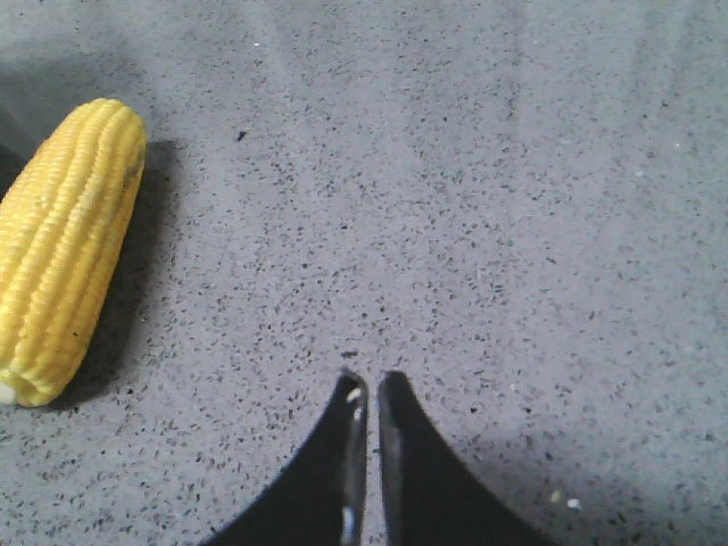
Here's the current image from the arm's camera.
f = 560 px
does the camera sit more than 11 centimetres from the point at <102, 295>
Yes.
So how far away from us is the point at <303, 312> in this picture?
I'd estimate 23.0 centimetres.
Find the distance between the point at <193, 172> and the camera.
Approximately 30.1 centimetres.
Which is the far one, the point at <309, 172> or the point at <158, 40>?
The point at <158, 40> is farther.
From where this photo was taken, how far away is the point at <64, 189>?
I'd estimate 23.4 centimetres.
Estimate the true distance between the point at <64, 189> and the point at <158, 40>.
Around 21.9 centimetres, point to point.
I need to know: is the point at <677, 233> over 10 centimetres from the camera?
Yes.
